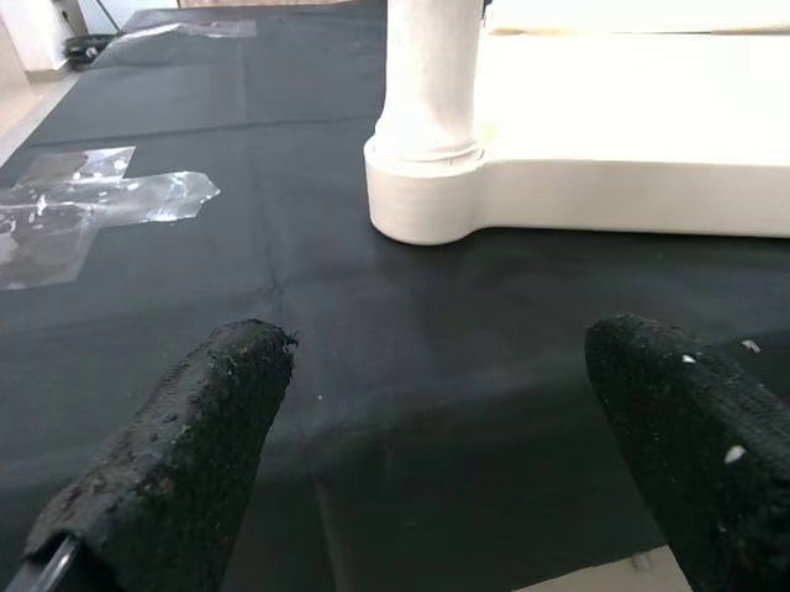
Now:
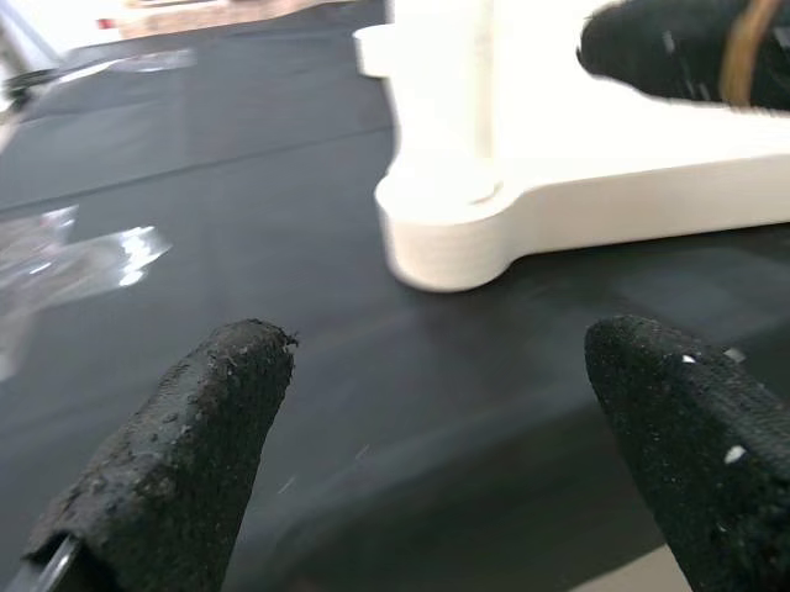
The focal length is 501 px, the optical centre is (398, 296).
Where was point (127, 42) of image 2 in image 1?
[191, 10]
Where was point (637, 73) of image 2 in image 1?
moved
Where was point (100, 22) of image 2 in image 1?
out of view
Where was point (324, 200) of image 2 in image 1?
hidden
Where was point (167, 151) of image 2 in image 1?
[225, 108]
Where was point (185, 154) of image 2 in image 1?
[242, 113]
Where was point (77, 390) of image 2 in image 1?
[127, 300]
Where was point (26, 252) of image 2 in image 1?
[89, 179]
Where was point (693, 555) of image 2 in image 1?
on the gripper
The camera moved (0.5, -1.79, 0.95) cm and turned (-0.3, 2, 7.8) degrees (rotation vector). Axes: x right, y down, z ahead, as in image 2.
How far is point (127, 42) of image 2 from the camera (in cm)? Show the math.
Match in image 1: (191, 10)
Lens distortion: small
Corrected for the turn = (191, 10) rotated by (0.3, -2, -7.8) degrees = (132, 34)
Parallax in y = 34 - 42 = -8 px, too small to triangulate
Depth by eye ≈ 66.0 cm
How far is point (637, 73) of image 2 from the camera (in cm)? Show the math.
Match in image 1: it moved, so can't triangulate
Depth by eye ≈ 13.1 cm
